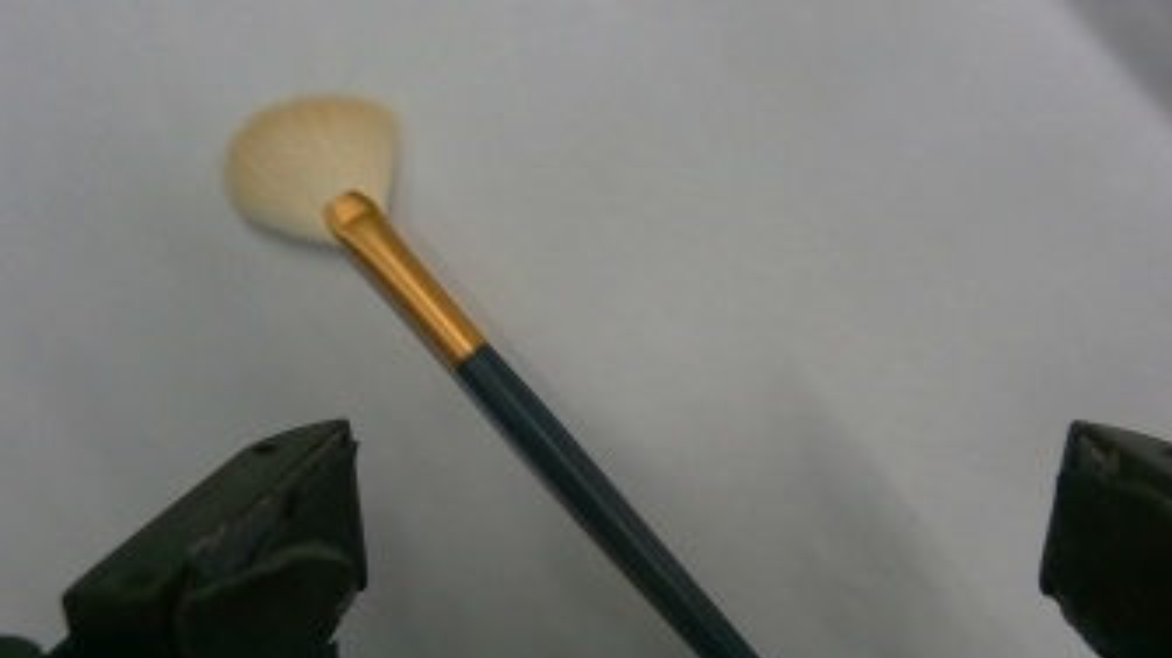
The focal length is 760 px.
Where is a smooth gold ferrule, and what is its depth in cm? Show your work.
Position in the image: (365, 232)
Endpoints: (337, 197), (467, 358)
Apparent size = sqrt((467 - 337)^2 + (358 - 197)^2) = 207 px
True size ≈ 3.6 cm
Distance = focal length * true size / apparent size = 760 * 3.6 / 207 = 13.2 cm
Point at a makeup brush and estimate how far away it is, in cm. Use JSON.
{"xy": [306, 166], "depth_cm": 13.4}
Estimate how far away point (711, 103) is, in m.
0.138
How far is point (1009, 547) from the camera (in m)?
0.133
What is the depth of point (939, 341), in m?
0.135
